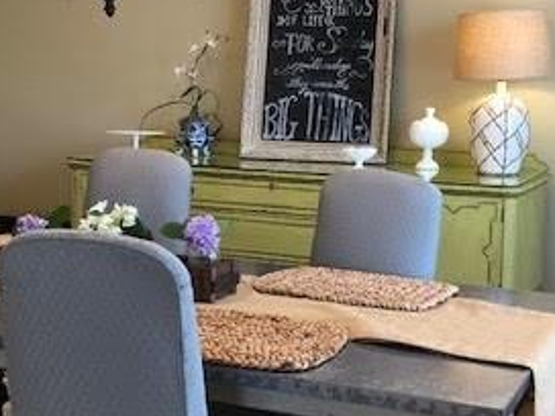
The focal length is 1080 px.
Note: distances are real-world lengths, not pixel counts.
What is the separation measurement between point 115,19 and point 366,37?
48.9 inches

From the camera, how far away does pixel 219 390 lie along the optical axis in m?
2.11

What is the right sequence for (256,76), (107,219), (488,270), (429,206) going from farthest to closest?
(256,76)
(488,270)
(429,206)
(107,219)

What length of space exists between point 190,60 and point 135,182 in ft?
4.78

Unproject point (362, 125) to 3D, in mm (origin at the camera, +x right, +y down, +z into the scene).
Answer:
(339, -331, 4340)

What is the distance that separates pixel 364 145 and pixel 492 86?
553mm

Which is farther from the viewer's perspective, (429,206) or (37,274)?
(429,206)

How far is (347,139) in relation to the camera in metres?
4.36

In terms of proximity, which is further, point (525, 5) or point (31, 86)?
point (31, 86)

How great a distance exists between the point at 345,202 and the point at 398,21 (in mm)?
1485

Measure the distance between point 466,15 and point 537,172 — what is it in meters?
0.65

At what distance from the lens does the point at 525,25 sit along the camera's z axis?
3846 mm

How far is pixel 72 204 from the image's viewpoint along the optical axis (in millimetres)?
4548

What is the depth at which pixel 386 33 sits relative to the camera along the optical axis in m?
4.31

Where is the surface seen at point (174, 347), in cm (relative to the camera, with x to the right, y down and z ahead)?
(-17, 24, 182)

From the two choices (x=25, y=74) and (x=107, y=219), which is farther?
(x=25, y=74)

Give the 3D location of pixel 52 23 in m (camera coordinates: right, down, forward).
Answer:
(-1.06, -0.86, 5.03)

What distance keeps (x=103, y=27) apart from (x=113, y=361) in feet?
10.8

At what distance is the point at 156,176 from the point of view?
11.2 feet

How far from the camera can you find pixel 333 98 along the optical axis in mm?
4396

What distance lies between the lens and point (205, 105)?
4.75 metres

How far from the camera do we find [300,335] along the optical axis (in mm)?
2254

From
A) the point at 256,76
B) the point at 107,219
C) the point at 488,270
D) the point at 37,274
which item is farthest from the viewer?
the point at 256,76
